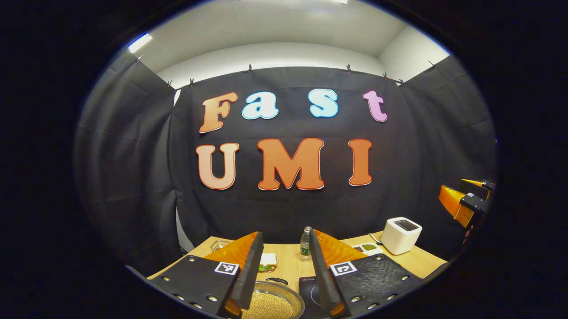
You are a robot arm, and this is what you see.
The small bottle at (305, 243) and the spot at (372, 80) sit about 44.5 inches from each other.
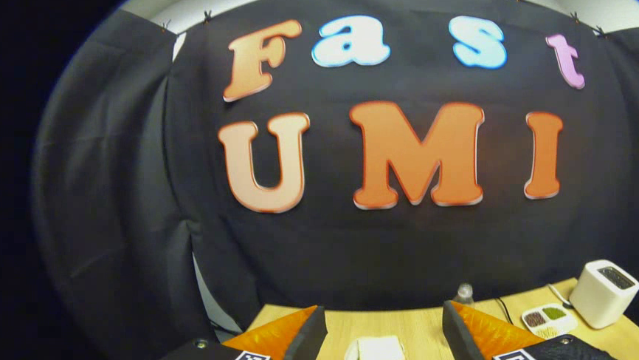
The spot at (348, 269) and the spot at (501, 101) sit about 25.6 inches from each other.
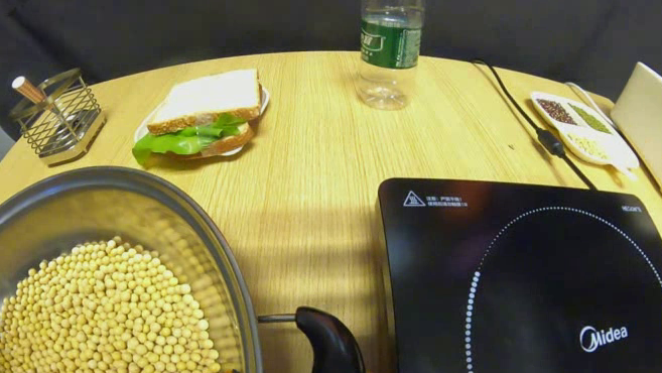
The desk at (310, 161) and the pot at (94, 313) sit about 8.7 inches from each other.
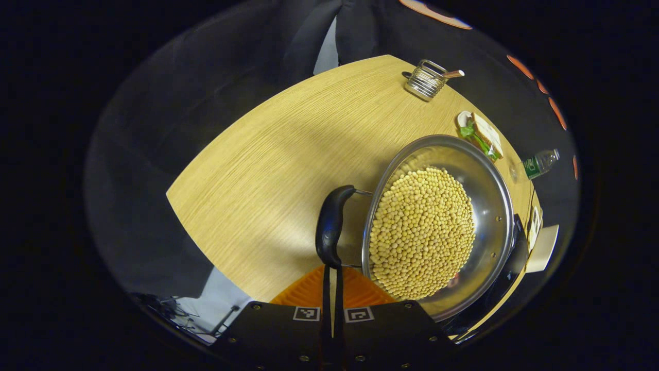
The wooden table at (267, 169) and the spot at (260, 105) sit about 5.8 inches from each other.
